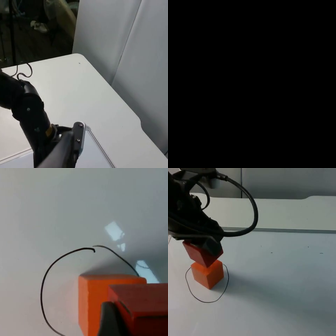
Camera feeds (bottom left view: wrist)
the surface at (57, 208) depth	0.224 metres.
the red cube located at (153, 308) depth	0.093 metres.
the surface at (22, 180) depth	0.221 metres.
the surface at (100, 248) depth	0.226 metres.
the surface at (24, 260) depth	0.214 metres.
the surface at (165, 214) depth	0.242 metres.
